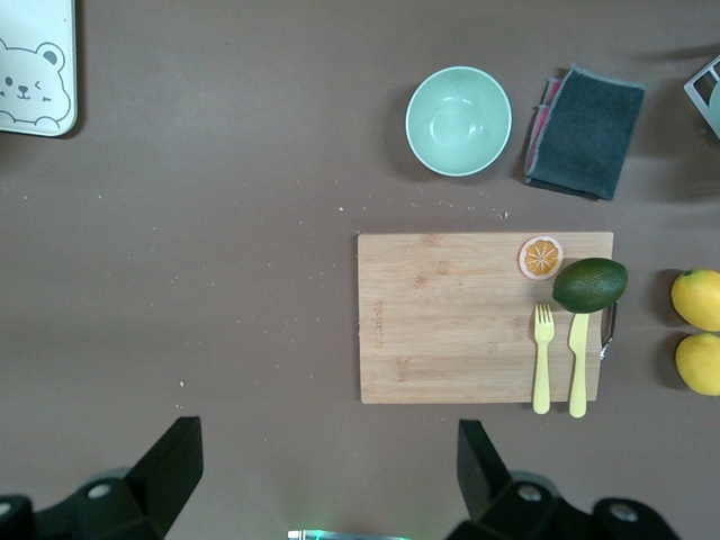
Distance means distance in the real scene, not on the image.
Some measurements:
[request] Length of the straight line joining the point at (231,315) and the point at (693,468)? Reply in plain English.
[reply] A straight line from the point at (231,315) to the point at (693,468) would be 70.3 cm long.
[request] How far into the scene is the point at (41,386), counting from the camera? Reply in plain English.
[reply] The estimated depth of the point at (41,386) from the camera is 63.0 cm.
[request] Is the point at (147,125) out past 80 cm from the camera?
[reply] no
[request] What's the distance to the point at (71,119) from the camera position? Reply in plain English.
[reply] The distance from the camera to the point at (71,119) comes out to 54.8 cm.
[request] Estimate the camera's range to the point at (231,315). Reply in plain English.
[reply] Looking through the camera, the point at (231,315) is about 60.1 cm away.
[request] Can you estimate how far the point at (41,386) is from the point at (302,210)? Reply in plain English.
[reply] The distance separating the point at (302,210) and the point at (41,386) is roughly 46.7 cm.
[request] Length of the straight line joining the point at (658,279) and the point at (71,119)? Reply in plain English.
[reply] As the crow flies, the point at (658,279) to the point at (71,119) is 79.2 cm.
